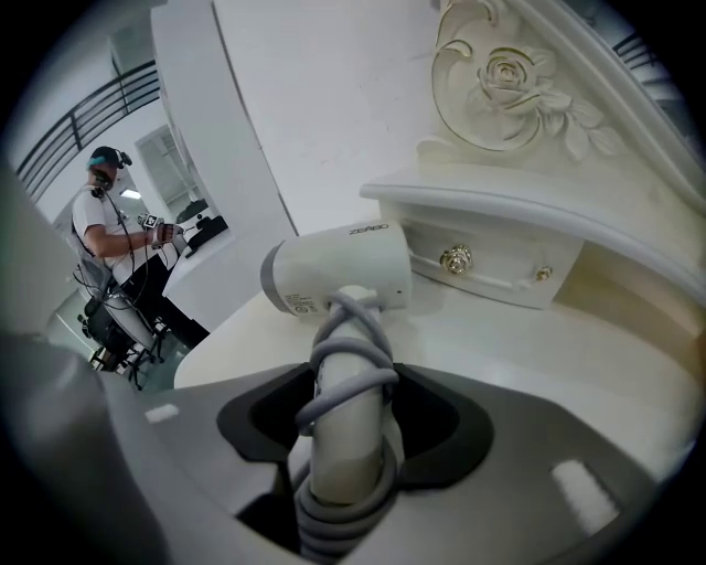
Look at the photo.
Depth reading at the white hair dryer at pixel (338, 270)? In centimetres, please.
10.4

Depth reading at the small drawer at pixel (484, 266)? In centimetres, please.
10.6

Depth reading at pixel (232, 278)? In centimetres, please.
62.8

